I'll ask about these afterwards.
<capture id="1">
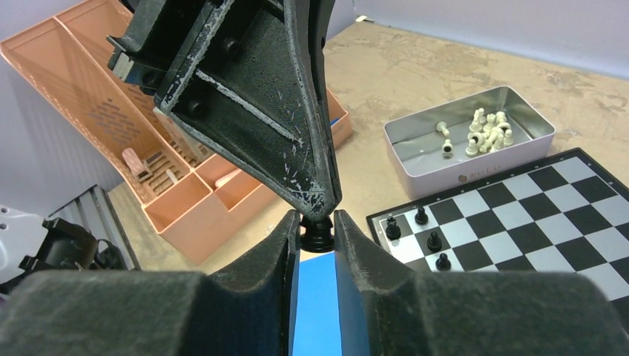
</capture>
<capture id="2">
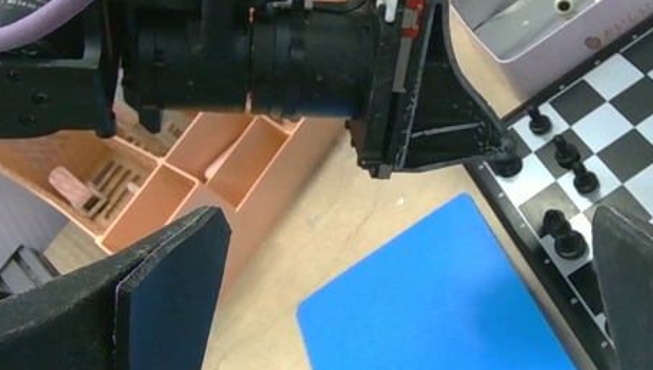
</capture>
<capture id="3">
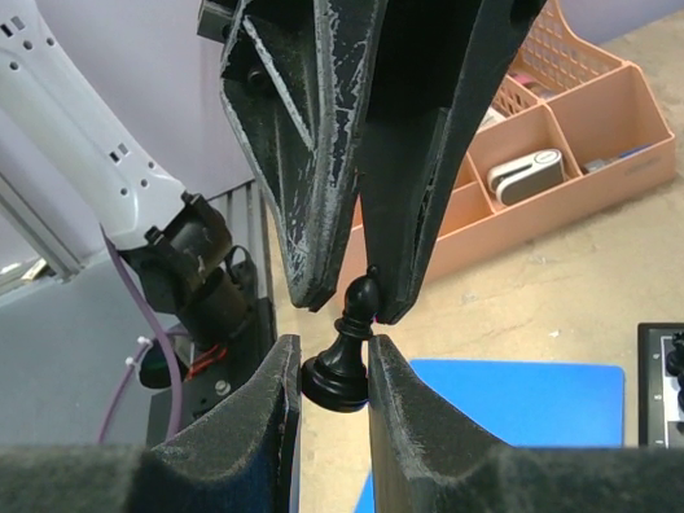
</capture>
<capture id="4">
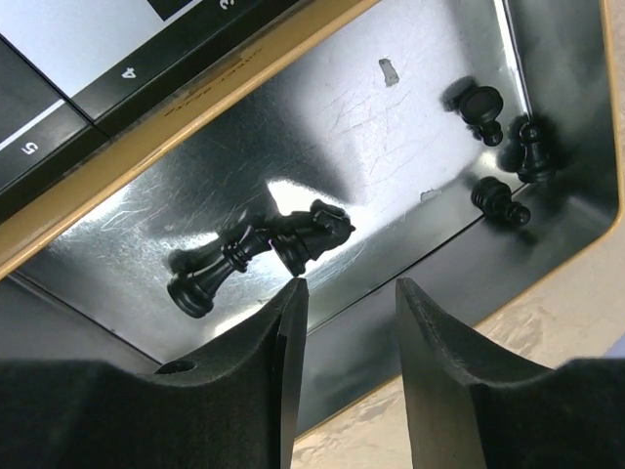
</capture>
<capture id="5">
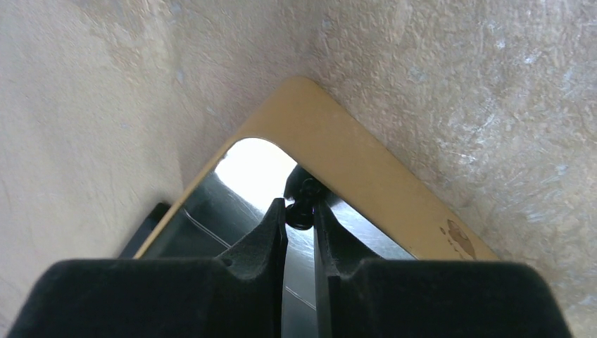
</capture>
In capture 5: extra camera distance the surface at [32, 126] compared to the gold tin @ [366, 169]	0.072m.
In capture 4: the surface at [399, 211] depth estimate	0.177m.
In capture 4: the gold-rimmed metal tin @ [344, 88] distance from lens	0.144m.
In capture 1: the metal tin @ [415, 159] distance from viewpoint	0.472m.
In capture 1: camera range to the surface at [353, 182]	0.479m.
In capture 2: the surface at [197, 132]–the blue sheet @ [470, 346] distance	0.299m.
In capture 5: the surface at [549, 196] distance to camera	0.123m.
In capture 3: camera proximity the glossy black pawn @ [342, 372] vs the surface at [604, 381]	The glossy black pawn @ [342, 372].
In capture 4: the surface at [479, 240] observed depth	0.182m.
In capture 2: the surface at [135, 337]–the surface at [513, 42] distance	0.471m.
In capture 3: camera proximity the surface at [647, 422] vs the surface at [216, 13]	The surface at [216, 13].
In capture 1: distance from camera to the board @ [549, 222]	0.348m.
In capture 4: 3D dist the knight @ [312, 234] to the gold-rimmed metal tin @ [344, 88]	0.055m.
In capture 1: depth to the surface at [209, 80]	0.131m.
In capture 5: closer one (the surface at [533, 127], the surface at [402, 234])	The surface at [402, 234].
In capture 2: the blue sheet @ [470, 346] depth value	0.386m.
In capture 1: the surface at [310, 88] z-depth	0.130m.
